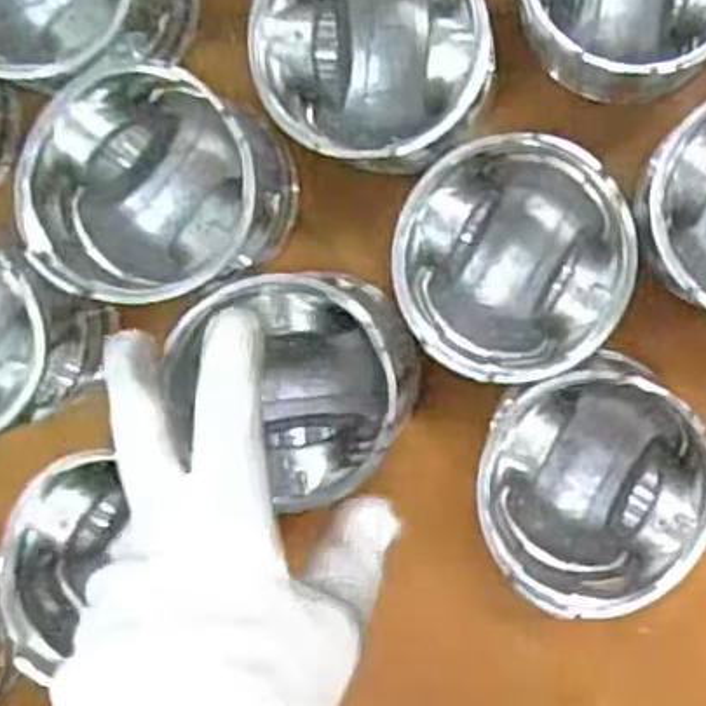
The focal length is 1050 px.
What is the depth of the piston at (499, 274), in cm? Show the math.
Edge pixels: (513, 132), (513, 384)
Actual span ≈ 10.0 cm
Span in pixels = 384 − 132 = 252 px
Distance from the camera = focal length × actual span ÷ span in pixels = 1050 × 10.0 ÷ 252 = 41.7 cm
